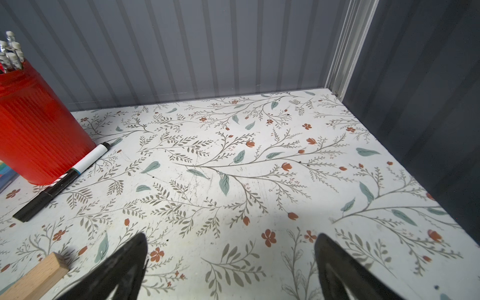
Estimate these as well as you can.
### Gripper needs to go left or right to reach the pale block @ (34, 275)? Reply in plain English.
left

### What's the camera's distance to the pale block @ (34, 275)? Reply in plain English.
6.9 in, roughly.

